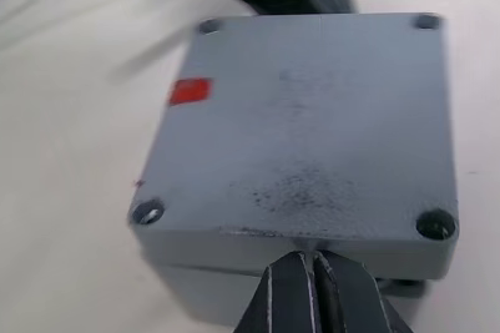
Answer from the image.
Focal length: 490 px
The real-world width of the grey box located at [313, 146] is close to 7.0 centimeters.
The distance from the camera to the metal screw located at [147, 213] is 10.8 centimeters.
